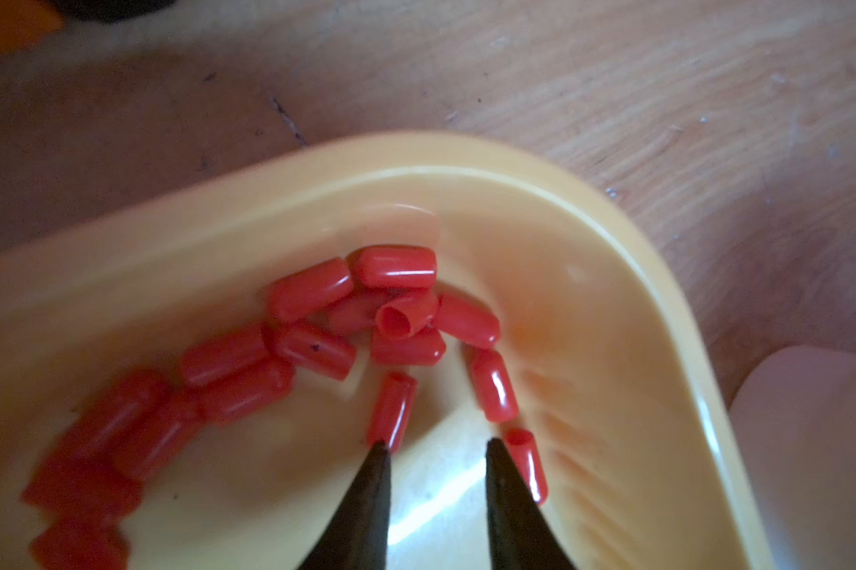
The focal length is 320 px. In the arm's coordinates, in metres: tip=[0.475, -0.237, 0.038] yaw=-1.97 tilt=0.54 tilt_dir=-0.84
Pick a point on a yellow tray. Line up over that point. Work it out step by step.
Yellow tray: at (250, 519)
Spot straight below the gripper: (423, 434)
Gap right in the picture ≈ -0.053 m
Gap up in the picture ≈ -0.018 m
Picture right, in the arm's axes = (cos(yaw), sin(yaw)) = (cos(-1.97), sin(-1.97)) = (-0.389, -0.921)
Picture up, in the arm's axes = (-sin(yaw), cos(yaw)) = (0.921, -0.389)
Move = gap right * picture right + gap up * picture up = -0.053 * (-0.389, -0.921) + (-0.018) * (0.921, -0.389) = (0.004, 0.056) m
New position = tip + move = (0.475, -0.237) + (0.004, 0.056) = (0.479, -0.181) m
Length of the move = sqrt(0.004^2 + 0.056^2) = 0.056 m
Lined up before moving (within 0.02 m)? 0.056 >= 0.02, so no
